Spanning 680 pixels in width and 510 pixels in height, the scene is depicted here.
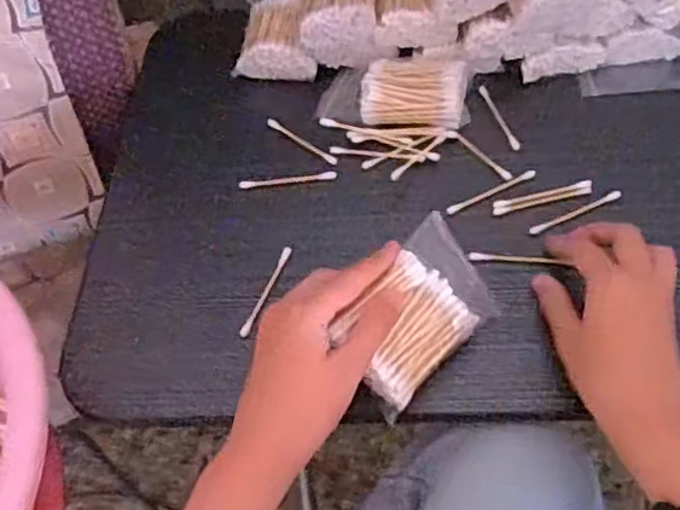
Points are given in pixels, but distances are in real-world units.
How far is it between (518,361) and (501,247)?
0.277 feet

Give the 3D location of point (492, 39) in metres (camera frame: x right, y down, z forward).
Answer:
(0.112, -0.159, 0.546)

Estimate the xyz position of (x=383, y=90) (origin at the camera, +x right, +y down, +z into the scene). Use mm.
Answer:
(32, -120, 541)

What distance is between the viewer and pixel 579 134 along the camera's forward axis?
0.537 meters

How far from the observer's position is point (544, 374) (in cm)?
43.0

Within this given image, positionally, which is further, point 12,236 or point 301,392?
point 12,236

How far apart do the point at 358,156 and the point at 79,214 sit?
26.6 cm

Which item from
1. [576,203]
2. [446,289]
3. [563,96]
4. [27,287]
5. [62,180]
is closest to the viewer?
[446,289]

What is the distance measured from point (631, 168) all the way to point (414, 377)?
0.743 feet

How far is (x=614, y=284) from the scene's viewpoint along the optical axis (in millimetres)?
398

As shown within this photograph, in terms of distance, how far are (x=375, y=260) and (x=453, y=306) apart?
0.171ft

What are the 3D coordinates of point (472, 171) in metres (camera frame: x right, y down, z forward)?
(0.094, -0.059, 0.524)

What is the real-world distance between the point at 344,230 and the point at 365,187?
0.121 feet

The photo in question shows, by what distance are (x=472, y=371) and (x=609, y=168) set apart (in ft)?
0.609

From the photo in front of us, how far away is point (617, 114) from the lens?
0.547 meters

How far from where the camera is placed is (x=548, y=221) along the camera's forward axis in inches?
19.36

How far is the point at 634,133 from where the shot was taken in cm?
53.2

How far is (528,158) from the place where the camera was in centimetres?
52.7

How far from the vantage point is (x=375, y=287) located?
0.420 meters

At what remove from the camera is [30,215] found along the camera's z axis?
636mm

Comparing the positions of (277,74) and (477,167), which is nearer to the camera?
(477,167)

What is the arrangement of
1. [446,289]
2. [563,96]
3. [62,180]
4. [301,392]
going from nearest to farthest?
[301,392]
[446,289]
[563,96]
[62,180]

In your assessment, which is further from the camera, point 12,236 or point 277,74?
point 12,236
